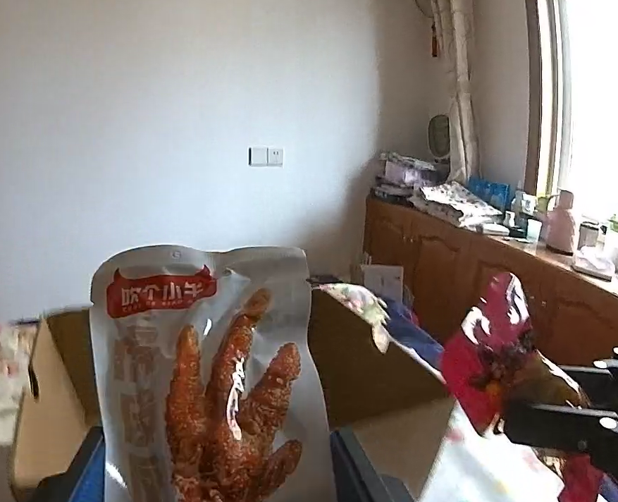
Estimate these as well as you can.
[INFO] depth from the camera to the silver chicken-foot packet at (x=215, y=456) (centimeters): 9.8
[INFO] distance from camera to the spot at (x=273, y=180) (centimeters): 208.5
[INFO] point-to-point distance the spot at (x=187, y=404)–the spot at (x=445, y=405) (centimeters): 23.2
